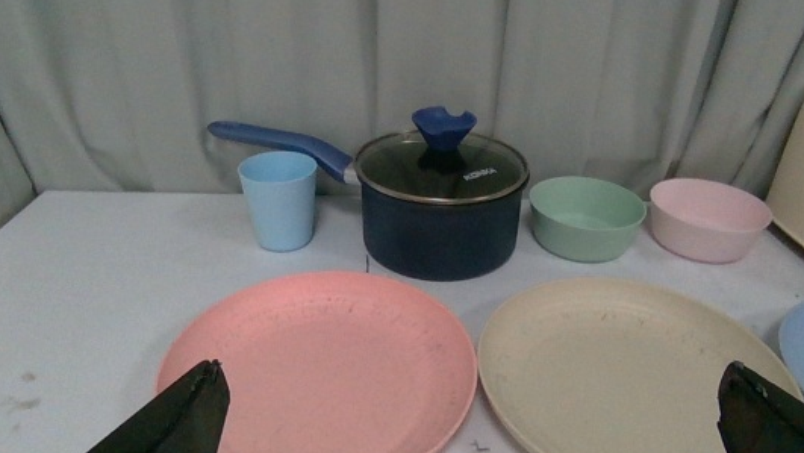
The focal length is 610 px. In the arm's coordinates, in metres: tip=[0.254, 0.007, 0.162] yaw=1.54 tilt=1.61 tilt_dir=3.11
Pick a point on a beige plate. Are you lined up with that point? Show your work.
Beige plate: at (630, 388)
Going straight down, the gripper lands: below the picture
Error right in the picture ~ 0.169 m
Error up in the picture ~ 0.264 m
Picture right, in the arm's axes = (cos(yaw), sin(yaw)) = (cos(1.54), sin(1.54)) = (0.031, 1.000)
Picture up, in the arm's axes = (-sin(yaw), cos(yaw)) = (-1.000, 0.031)
Move = error right * picture right + error up * picture up = 0.169 * (0.031, 1.000) + 0.264 * (-1.000, 0.031) = (-0.259, 0.177) m
Goal = tip + move = (0.254, 0.007) + (-0.259, 0.177) = (-0.005, 0.184) m
Distance to move = sqrt((-0.259)**2 + 0.177**2) = 0.314 m
Lined up (within 0.02 m)? 0.314 >= 0.02, so no
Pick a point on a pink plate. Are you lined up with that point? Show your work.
Pink plate: at (320, 379)
Going straight down, the gripper lands: below the picture
Error right in the picture ~ -0.062 m
Error up in the picture ~ 0.273 m
Picture right, in the arm's axes = (cos(yaw), sin(yaw)) = (cos(1.54), sin(1.54)) = (0.031, 1.000)
Picture up, in the arm's axes = (-sin(yaw), cos(yaw)) = (-1.000, 0.031)
Move = error right * picture right + error up * picture up = -0.062 * (0.031, 1.000) + 0.273 * (-1.000, 0.031) = (-0.275, -0.054) m
Goal = tip + move = (0.254, 0.007) + (-0.275, -0.054) = (-0.021, -0.047) m
Distance to move = sqrt((-0.275)**2 + (-0.054)**2) = 0.280 m
Lined up (within 0.02 m)? 0.280 >= 0.02, so no
